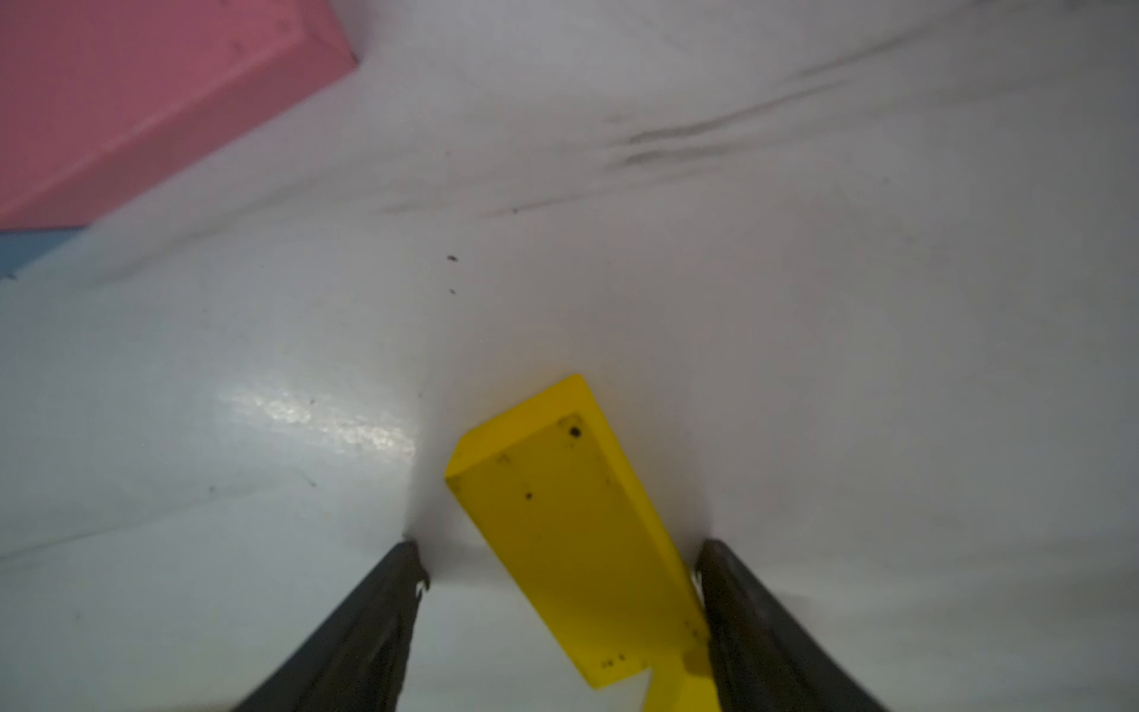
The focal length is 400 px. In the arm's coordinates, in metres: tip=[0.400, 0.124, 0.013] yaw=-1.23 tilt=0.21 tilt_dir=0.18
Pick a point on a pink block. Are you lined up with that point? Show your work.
Pink block: pixel (132, 82)
Spot straight below the gripper: (558, 569)
Gap right in the image ≈ -0.063 m
Gap up in the image ≈ 0.091 m
Image right, in the arm's axes = (cos(yaw), sin(yaw)) = (cos(-1.23), sin(-1.23)) = (0.334, -0.942)
Image up, in the arm's axes = (-sin(yaw), cos(yaw)) = (0.942, 0.334)
Move = gap right * image right + gap up * image up = -0.063 * (0.334, -0.942) + 0.091 * (0.942, 0.334) = (0.065, 0.090) m
Target = tip + move = (0.400, 0.124) + (0.065, 0.090) = (0.465, 0.214) m
Length of the move = sqrt(0.065^2 + 0.090^2) = 0.111 m
Lined up (within 0.02 m)? 0.111 >= 0.02, so no
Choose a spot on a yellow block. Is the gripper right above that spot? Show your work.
Yellow block: pixel (543, 483)
Spot straight below the gripper: (558, 569)
Gap right in the image ≈ -0.004 m
Gap up in the image ≈ 0.029 m
Image right, in the arm's axes = (cos(yaw), sin(yaw)) = (cos(-1.23), sin(-1.23)) = (0.334, -0.942)
Image up, in the arm's axes = (-sin(yaw), cos(yaw)) = (0.942, 0.334)
Move = gap right * image right + gap up * image up = -0.004 * (0.334, -0.942) + 0.029 * (0.942, 0.334) = (0.026, 0.013) m
Target = tip + move = (0.400, 0.124) + (0.026, 0.013) = (0.426, 0.137) m
Length of the move = sqrt(0.026^2 + 0.013^2) = 0.029 m
Lined up (within 0.02 m)? 0.029 >= 0.02, so no
